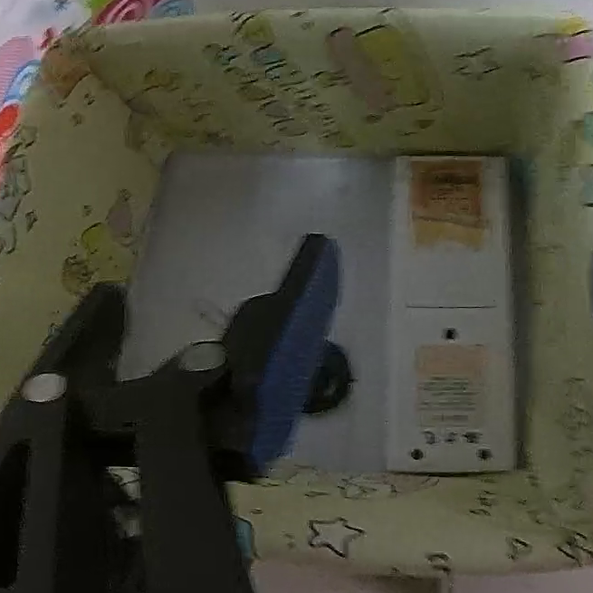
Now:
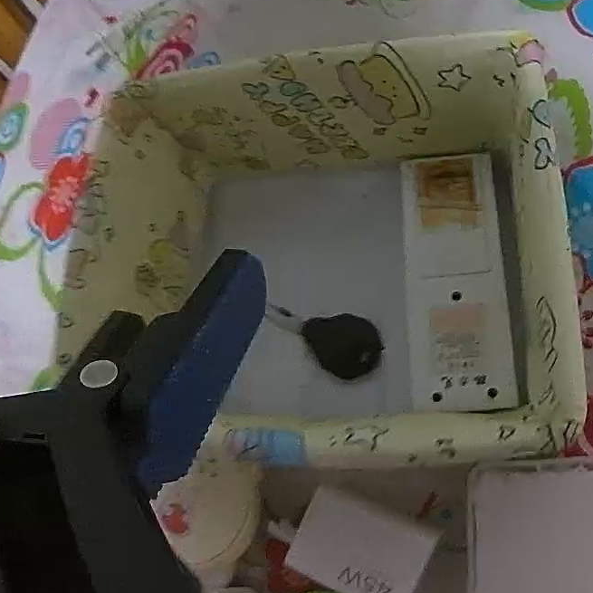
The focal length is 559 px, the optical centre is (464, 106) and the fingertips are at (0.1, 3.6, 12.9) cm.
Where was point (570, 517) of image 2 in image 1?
out of view
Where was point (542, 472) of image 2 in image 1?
[544, 572]
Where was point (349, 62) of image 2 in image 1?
[344, 30]
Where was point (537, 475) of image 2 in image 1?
[536, 573]
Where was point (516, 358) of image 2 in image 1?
[517, 415]
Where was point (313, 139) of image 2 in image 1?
[289, 119]
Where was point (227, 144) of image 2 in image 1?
[184, 114]
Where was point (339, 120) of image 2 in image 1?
[324, 100]
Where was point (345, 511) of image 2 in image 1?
[300, 576]
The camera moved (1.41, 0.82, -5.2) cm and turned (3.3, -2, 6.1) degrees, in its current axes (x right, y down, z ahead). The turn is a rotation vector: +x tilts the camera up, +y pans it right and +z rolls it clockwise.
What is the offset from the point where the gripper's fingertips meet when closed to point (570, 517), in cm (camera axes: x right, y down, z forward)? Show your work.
Same point in image 1: out of view, so can't triangulate
Depth ≈ 17.4 cm
Right of the camera ≈ 4.2 cm
Down from the camera ≈ 16.2 cm
Offset = (right, down, depth) - fingertips = (4.2, 16.2, 17.4) - (0.1, 3.6, 12.9) = (4.1, 12.6, 4.5) cm
Between the fingers? no
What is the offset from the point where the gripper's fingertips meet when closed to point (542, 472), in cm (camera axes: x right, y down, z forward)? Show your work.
Same point in image 1: (544, 572)
Lens distortion: too large to triangulate
Depth ≈ 18.7 cm
Right of the camera ≈ 3.1 cm
Down from the camera ≈ 14.6 cm
Offset = (right, down, depth) - fingertips = (3.1, 14.6, 18.7) - (0.1, 3.6, 12.9) = (3.0, 11.0, 5.8) cm
Between the fingers? no
